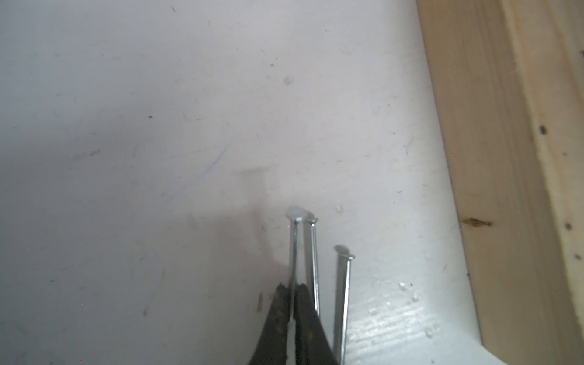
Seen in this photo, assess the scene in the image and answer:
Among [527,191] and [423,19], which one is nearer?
[527,191]

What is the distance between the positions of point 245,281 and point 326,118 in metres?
0.088

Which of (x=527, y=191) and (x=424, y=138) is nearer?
(x=527, y=191)

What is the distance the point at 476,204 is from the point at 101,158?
0.183 meters

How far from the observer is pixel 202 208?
101mm

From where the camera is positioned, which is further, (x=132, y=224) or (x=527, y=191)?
(x=132, y=224)

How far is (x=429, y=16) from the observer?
0.379 feet

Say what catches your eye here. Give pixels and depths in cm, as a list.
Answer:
- held nail (293, 246): 10.2 cm

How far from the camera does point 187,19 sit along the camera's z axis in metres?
0.114

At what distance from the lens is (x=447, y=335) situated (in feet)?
0.332

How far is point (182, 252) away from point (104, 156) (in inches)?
2.32

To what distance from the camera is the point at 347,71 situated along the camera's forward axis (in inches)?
4.56

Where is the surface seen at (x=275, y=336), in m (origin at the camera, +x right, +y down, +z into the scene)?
(-0.005, 0.048, 0.066)

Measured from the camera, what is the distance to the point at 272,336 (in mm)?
66

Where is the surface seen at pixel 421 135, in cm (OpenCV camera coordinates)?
(7.2, -2.2, 11.3)

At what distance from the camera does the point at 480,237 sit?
97mm

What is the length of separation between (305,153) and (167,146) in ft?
0.230

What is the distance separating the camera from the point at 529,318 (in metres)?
0.080
